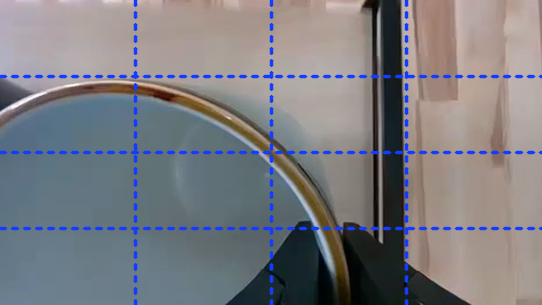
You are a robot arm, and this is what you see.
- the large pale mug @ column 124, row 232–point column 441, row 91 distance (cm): 34.3
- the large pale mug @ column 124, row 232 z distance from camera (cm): 11.3
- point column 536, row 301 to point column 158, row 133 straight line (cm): 39.5
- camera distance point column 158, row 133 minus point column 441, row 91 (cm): -26.8
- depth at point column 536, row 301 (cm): 33.3
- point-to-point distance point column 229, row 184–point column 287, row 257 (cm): 3.0
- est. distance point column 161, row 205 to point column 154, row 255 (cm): 1.6
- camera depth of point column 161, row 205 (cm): 11.1
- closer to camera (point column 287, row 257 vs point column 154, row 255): point column 287, row 257
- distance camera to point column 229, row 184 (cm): 10.3
